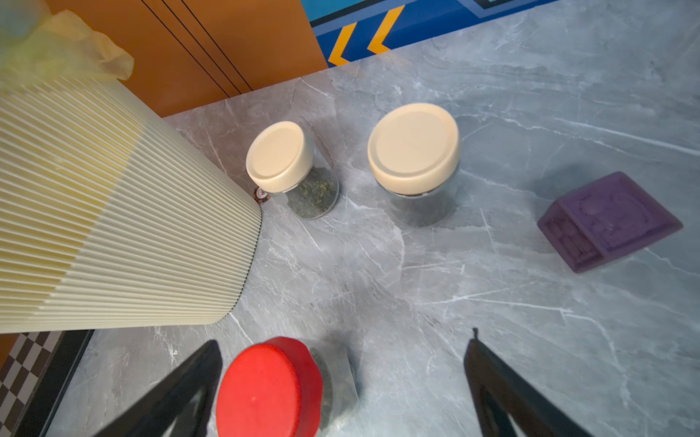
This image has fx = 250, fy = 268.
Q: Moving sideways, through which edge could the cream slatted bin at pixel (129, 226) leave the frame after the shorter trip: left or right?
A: left
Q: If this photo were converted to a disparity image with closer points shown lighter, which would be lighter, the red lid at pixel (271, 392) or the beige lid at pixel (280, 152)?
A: the red lid
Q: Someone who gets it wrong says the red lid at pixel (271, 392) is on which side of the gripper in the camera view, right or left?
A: right
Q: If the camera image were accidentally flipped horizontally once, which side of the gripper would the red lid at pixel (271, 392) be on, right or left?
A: right
